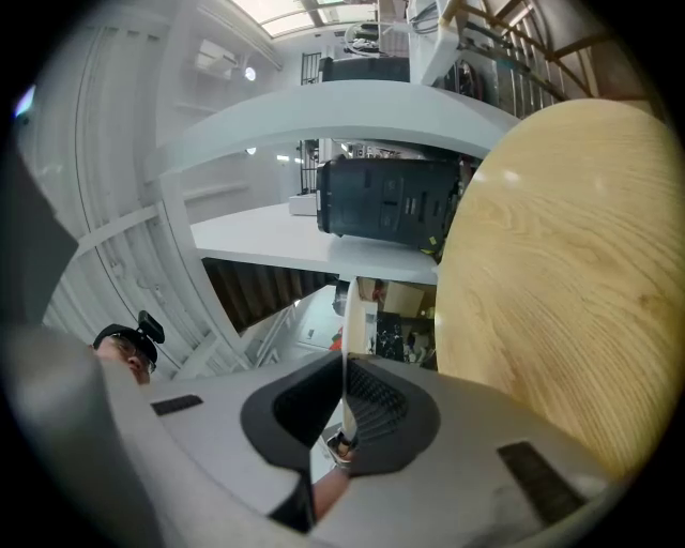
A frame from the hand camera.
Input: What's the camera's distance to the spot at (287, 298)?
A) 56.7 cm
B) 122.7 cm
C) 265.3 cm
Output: C)
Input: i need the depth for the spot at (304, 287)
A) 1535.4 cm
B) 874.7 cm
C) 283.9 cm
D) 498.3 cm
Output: C)
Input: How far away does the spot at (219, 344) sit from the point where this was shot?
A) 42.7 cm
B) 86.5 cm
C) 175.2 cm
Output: C)
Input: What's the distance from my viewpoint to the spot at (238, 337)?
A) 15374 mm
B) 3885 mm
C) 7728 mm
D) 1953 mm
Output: D)
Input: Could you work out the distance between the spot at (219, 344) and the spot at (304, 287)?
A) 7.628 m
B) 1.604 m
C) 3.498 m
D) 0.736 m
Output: B)
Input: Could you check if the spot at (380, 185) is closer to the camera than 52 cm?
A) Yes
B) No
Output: B)
